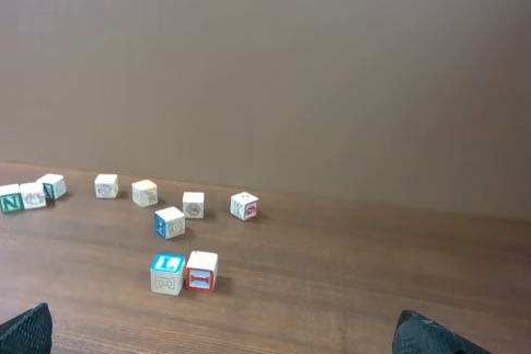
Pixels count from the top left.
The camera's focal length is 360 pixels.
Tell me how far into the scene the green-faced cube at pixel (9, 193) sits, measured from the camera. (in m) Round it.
about 0.51 metres

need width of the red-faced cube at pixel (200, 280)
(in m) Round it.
about 0.03 metres

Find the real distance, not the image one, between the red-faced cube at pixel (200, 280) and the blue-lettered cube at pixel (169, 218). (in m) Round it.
about 0.12 metres

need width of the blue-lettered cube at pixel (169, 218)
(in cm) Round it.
about 4 centimetres

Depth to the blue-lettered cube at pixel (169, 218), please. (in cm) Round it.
about 47 centimetres

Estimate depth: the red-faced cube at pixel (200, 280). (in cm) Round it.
about 38 centimetres

